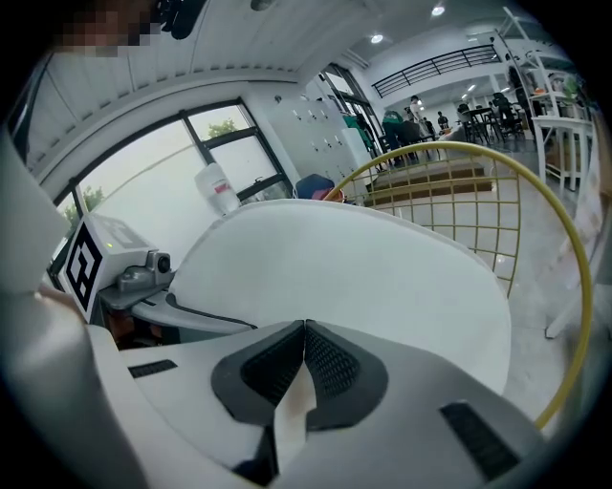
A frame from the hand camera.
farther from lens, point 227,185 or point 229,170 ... Point 229,170
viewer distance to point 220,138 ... 1.47m
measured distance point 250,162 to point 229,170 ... 0.31m
